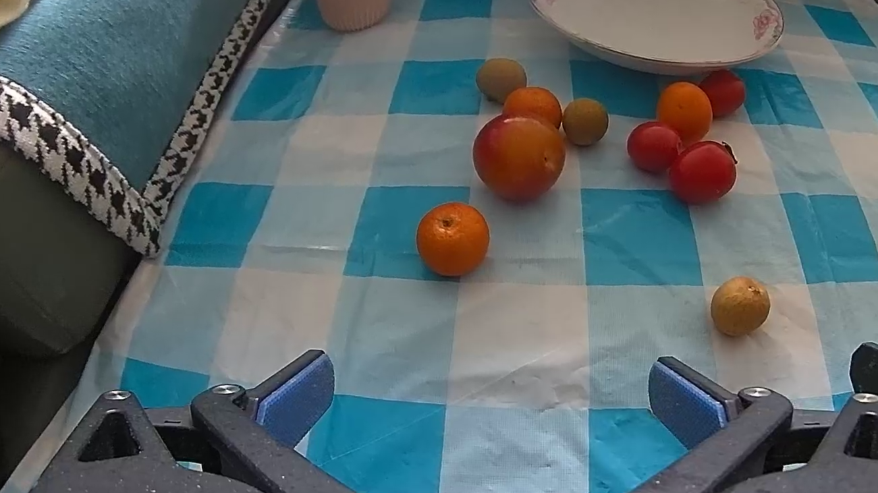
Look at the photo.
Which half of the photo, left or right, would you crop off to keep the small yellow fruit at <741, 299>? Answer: left
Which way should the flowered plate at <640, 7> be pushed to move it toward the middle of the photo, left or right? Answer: left
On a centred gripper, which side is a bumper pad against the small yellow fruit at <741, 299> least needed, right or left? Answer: left
